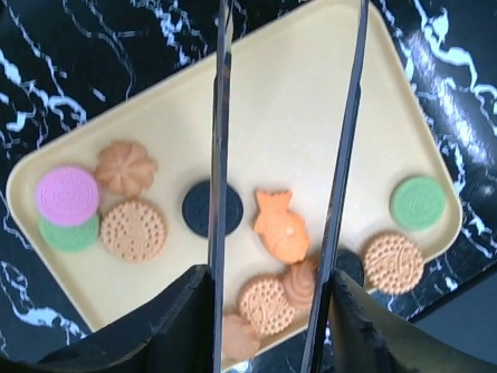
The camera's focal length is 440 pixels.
Operator: If you traced a finger across the picture starting from its right side, would it hit the orange fish-shaped cookie seen at (280, 228) after the pink cookie seen at (67, 193)?
A: no
B: yes
Robot: A
Operator: If the black cookie seen at (197, 202) were spun around to face directly toward the pink cookie seen at (67, 193), which side of the picture would it be facing, right or left?
A: right
B: left
Robot: B
